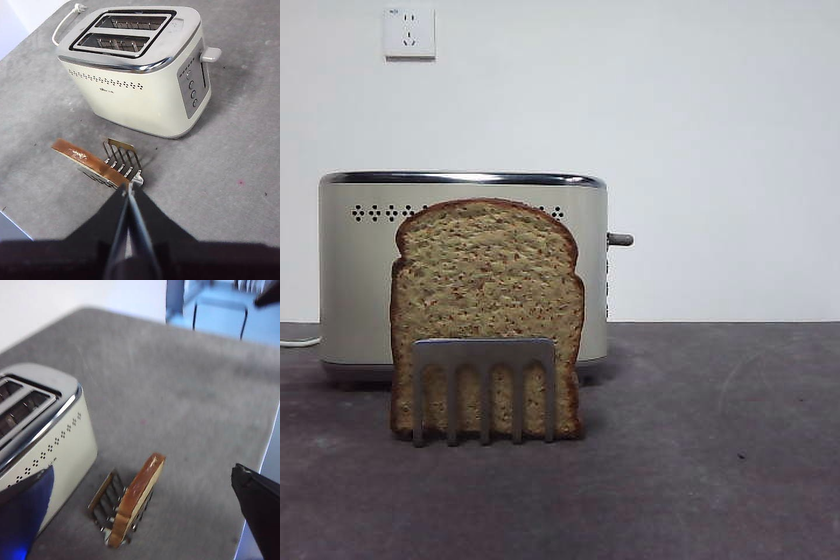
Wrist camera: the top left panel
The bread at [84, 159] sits 233 millimeters from the gripper's fingertips.
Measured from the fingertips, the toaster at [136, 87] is 296 millimeters away.
